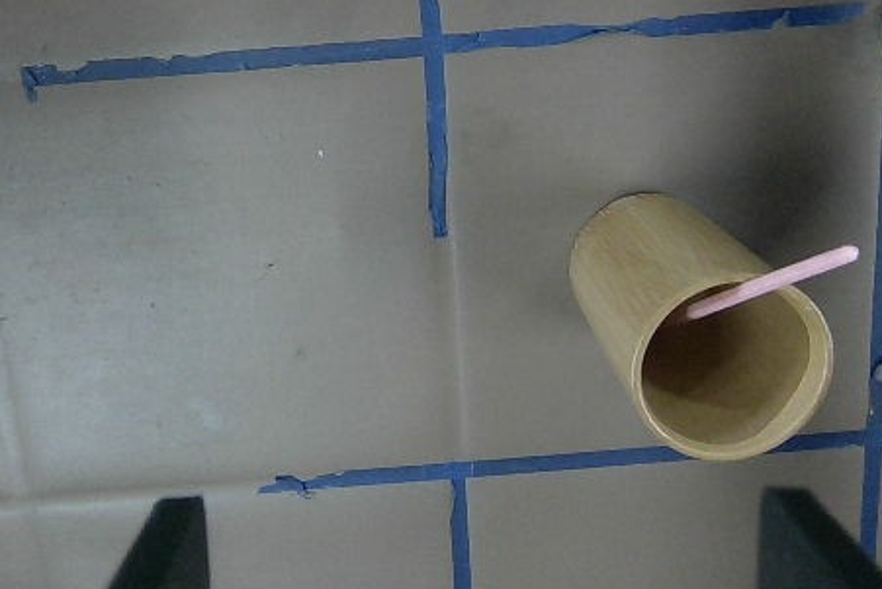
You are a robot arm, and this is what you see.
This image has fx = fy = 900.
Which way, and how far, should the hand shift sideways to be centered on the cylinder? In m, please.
right by 0.134
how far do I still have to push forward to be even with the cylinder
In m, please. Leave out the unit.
0.252
